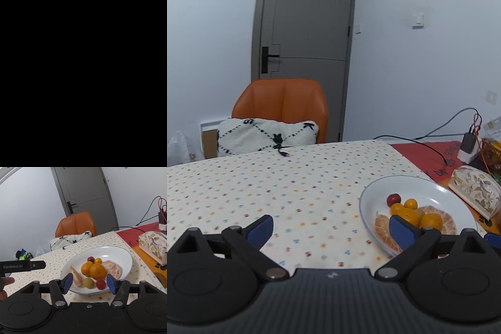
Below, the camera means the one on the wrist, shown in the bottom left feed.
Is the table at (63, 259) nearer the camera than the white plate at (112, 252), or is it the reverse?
the white plate

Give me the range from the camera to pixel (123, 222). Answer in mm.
Maybe 1454 mm.

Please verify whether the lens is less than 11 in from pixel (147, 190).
Nope.

